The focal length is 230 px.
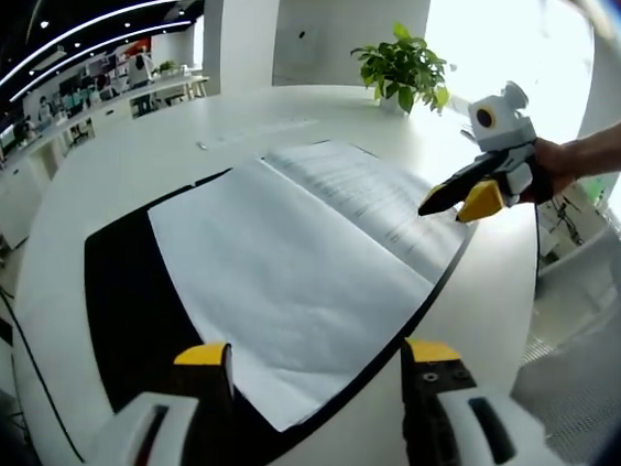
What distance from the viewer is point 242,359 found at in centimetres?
14.5

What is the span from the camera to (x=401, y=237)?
240 mm

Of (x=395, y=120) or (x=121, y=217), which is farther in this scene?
(x=395, y=120)

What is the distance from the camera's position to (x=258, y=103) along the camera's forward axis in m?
0.686

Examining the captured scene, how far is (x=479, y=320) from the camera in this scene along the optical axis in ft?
0.584

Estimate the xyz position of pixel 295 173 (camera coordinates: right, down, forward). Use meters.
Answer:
(-0.021, -0.082, 0.314)

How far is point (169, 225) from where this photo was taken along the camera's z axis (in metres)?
0.237

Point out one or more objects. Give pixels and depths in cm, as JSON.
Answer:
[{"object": "blank page", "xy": [280, 272], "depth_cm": 20.2}]

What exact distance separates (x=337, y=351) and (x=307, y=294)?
0.178 feet

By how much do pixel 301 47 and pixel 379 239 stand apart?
3432mm

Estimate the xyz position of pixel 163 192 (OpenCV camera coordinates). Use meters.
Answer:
(-0.214, -0.060, 0.287)

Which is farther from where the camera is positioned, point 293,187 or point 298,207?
point 293,187

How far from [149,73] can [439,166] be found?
4.655m

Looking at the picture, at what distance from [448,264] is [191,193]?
0.328 metres

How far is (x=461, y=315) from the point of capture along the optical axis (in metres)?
0.183

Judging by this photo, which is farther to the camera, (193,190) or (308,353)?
(193,190)

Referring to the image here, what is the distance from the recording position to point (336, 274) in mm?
203

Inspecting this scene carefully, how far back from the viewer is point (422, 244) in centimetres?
23.6
